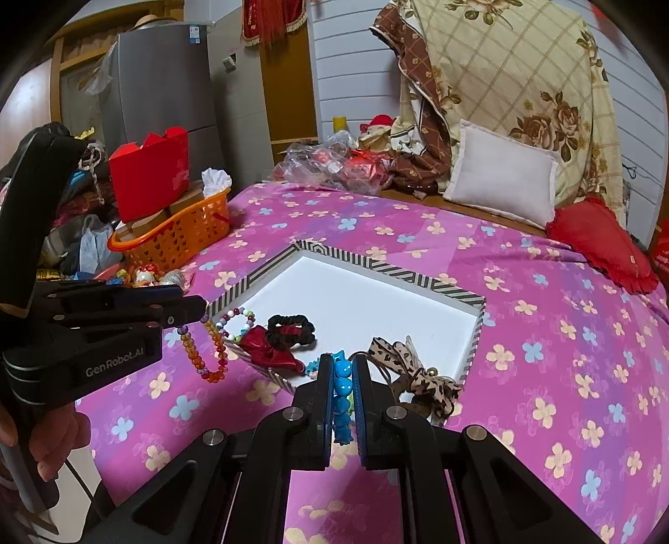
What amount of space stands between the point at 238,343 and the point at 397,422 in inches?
10.43

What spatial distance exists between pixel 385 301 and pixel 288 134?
1.249 m

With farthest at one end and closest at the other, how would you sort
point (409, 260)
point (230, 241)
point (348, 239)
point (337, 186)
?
point (337, 186) > point (230, 241) > point (348, 239) > point (409, 260)

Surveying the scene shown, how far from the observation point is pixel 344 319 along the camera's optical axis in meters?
0.345

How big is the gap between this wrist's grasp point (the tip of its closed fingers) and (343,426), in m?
0.032

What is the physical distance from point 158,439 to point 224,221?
0.495m

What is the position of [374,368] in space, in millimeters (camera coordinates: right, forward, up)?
(43, 282, -80)

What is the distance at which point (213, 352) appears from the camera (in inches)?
12.46

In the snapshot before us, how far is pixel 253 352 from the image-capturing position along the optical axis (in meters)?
0.258

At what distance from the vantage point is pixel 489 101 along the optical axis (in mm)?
613

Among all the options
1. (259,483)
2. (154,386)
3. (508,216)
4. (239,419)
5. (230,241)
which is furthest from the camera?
(508,216)

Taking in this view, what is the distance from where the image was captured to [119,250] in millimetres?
373

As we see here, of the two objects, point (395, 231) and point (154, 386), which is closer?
point (154, 386)

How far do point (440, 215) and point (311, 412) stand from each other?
0.634 m

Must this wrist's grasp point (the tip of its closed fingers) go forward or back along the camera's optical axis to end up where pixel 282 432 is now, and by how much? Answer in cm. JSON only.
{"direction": "back", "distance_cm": 6.4}

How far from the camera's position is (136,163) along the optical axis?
0.336 m

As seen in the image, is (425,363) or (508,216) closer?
(425,363)

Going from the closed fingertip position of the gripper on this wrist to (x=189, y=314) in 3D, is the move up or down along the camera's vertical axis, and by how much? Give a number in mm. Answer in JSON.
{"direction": "up", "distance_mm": 26}

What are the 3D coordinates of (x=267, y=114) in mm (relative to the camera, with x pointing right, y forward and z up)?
(-387, 1149, 1034)

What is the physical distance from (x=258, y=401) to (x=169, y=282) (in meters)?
0.287

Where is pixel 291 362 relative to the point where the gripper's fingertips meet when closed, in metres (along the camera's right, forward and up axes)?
(-0.048, 0.130, -0.031)

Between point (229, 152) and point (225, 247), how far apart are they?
1337 millimetres

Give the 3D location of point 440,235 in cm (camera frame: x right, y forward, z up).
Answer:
(22.1, 50.8, 13.3)

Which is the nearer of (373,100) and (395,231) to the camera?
(395,231)

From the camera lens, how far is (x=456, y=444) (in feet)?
0.198

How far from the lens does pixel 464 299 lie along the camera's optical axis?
0.323 meters

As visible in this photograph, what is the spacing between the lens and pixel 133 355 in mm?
83
